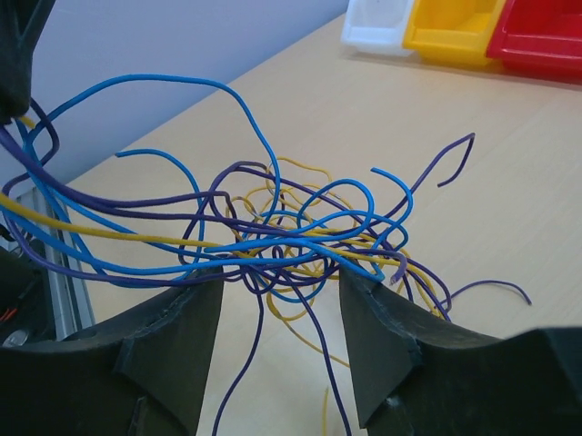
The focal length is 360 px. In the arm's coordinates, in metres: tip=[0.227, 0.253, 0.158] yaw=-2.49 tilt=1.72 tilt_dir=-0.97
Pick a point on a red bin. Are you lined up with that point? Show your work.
Red bin: at (536, 40)
Going straight down, the gripper lands at: (349, 400)
Error right in the image ≈ 0.258 m
Error up in the image ≈ 0.313 m
Image right, in the arm's axes = (cos(yaw), sin(yaw)) = (cos(-2.49), sin(-2.49)) = (-0.795, -0.606)
Image up, in the arm's axes = (-sin(yaw), cos(yaw)) = (0.606, -0.795)
Move = error right * image right + error up * image up = 0.258 * (-0.795, -0.606) + 0.313 * (0.606, -0.795) = (-0.015, -0.405) m
Target = tip + move = (0.227, 0.253) + (-0.015, -0.405) = (0.212, -0.152) m
Length of the move = sqrt((-0.015)^2 + (-0.405)^2) = 0.405 m
Lined up (within 0.02 m)? 0.405 >= 0.02, so no
